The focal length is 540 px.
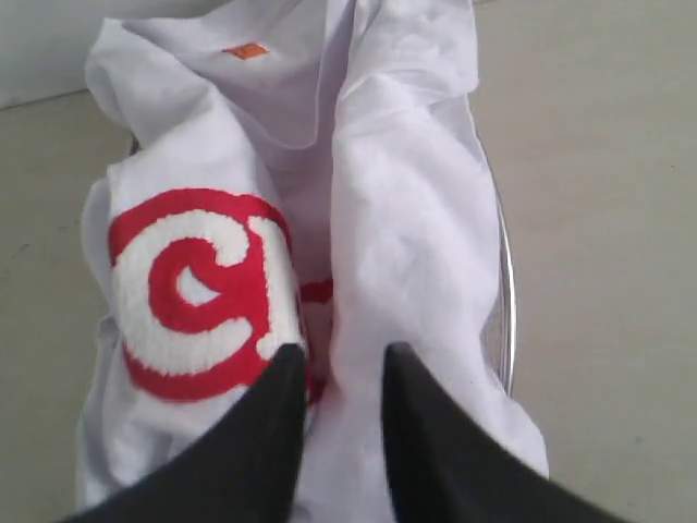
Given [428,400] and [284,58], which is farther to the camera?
[284,58]

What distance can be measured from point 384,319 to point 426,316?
0.016 meters

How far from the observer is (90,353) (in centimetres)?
36.4

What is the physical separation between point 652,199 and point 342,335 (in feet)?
0.694

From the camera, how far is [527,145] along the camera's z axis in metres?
0.334

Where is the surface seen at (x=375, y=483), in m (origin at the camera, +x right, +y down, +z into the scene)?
(0.010, 0.090, 0.199)

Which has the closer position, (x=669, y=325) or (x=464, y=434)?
(x=464, y=434)

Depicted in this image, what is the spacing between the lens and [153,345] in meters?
0.210

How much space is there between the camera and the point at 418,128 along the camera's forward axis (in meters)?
0.241

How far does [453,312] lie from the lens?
0.210m

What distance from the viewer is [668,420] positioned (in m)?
0.283

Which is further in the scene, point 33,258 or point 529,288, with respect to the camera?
point 33,258

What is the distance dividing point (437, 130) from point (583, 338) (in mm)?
148

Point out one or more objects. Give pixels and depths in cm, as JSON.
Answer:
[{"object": "orange neck tag", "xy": [245, 51], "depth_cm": 31.8}]

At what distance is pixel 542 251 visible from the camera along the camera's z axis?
31.6cm

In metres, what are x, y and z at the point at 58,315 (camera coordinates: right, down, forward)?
(-0.202, 0.053, 0.380)

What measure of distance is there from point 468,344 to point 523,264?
0.128 metres

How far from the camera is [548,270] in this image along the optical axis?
1.026 ft
